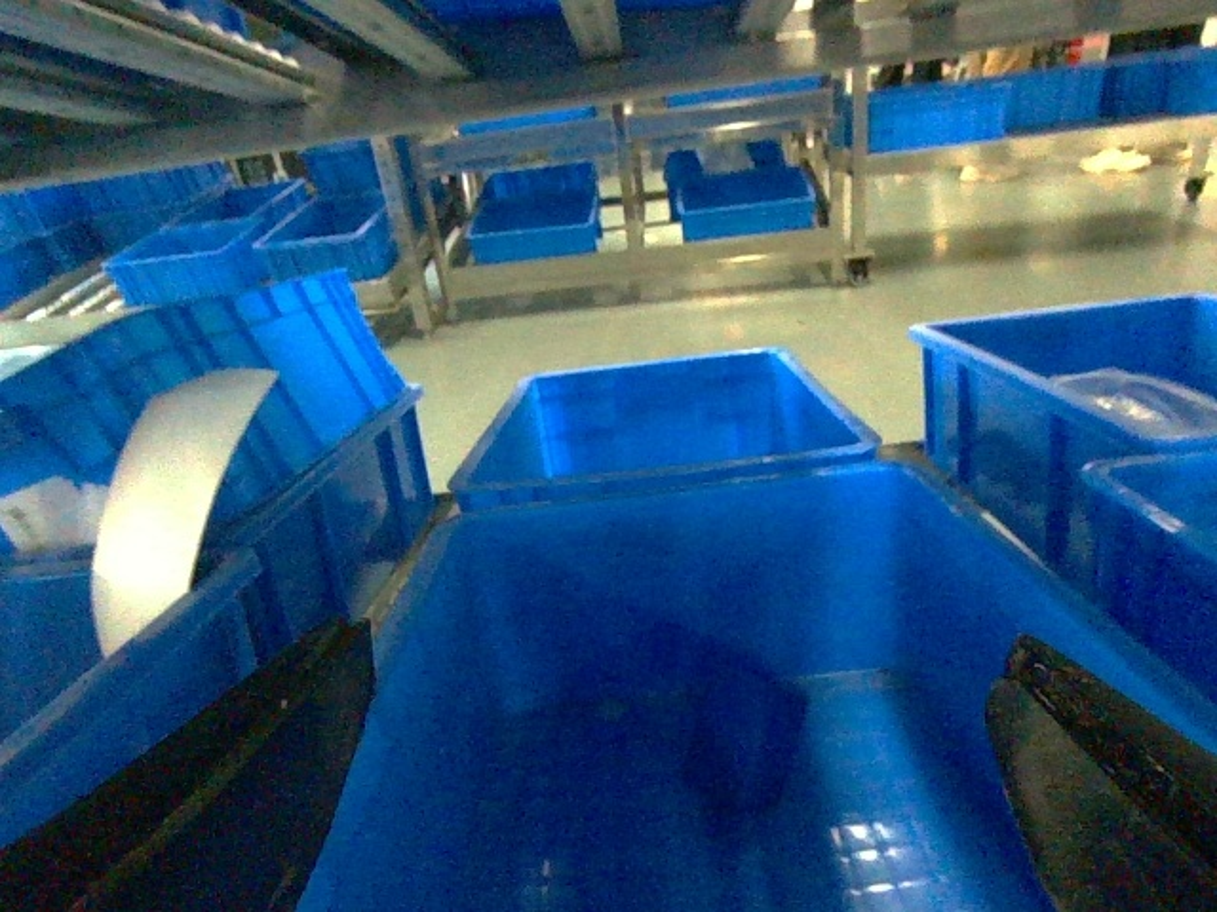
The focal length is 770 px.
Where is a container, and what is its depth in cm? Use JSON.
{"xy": [1012, 432], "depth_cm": 69.7}
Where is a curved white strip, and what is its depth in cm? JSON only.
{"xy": [187, 432], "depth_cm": 48.8}
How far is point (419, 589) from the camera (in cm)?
43.0
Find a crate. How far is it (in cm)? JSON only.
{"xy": [598, 432], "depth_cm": 97.4}
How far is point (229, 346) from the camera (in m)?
0.631
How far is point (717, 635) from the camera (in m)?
0.550
